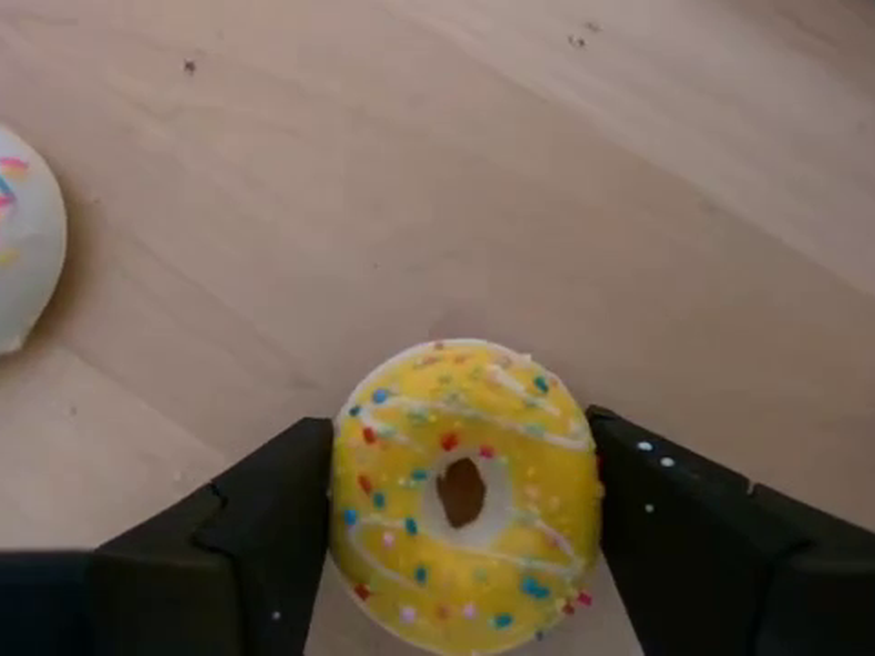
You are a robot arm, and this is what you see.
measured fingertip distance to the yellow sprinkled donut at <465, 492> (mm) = 16
